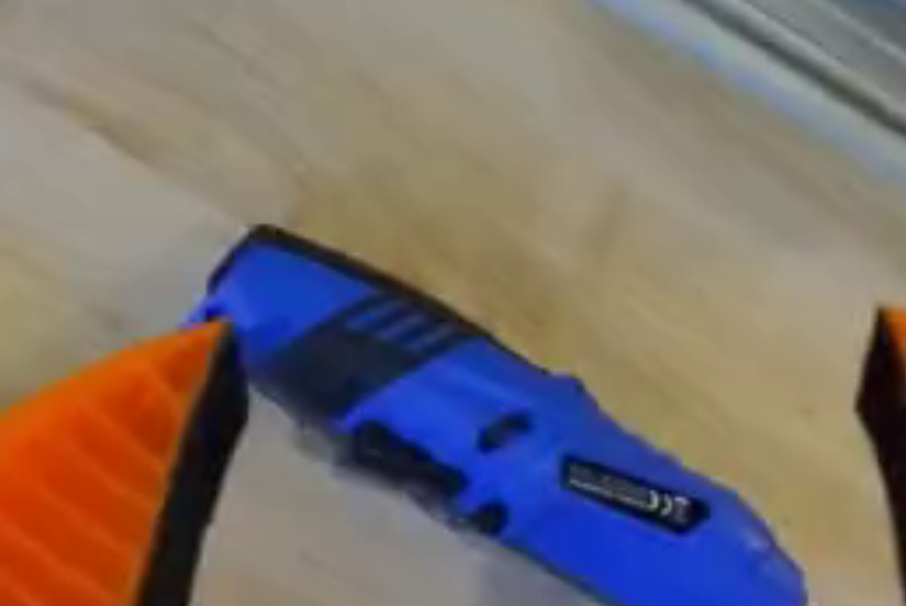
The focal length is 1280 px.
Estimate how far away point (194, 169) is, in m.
0.37
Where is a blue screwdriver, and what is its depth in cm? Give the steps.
Location: (463, 425)
Endpoints: (474, 529), (558, 376)
Size in the image = √((558 − 474)² + (529 − 376)²) = 175 px
True size ≈ 4.9 cm
Distance = focal length × true size / size in the image = 1280 × 4.9 / 175 = 35.8 cm
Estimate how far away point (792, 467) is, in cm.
44.7
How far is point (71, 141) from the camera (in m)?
0.36
